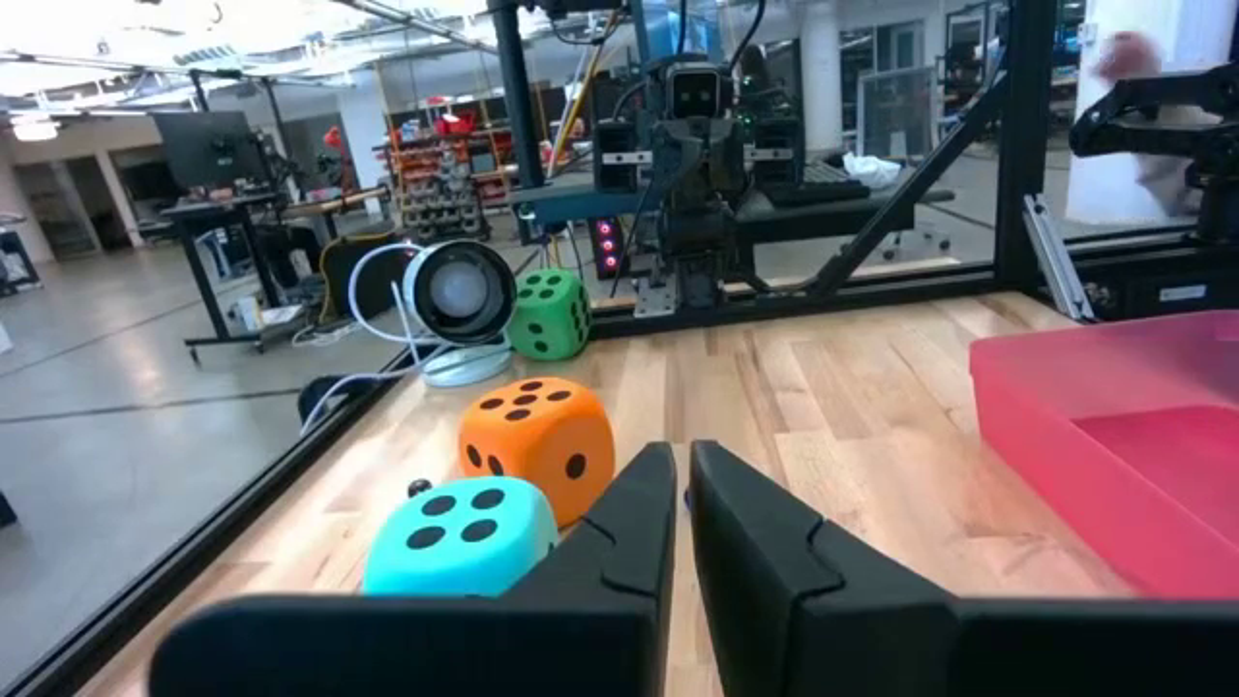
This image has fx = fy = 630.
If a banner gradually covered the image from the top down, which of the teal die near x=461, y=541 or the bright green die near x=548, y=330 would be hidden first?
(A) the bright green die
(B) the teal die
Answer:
(A) the bright green die
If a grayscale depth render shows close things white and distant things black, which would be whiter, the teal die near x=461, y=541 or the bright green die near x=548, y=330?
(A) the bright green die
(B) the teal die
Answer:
(B) the teal die
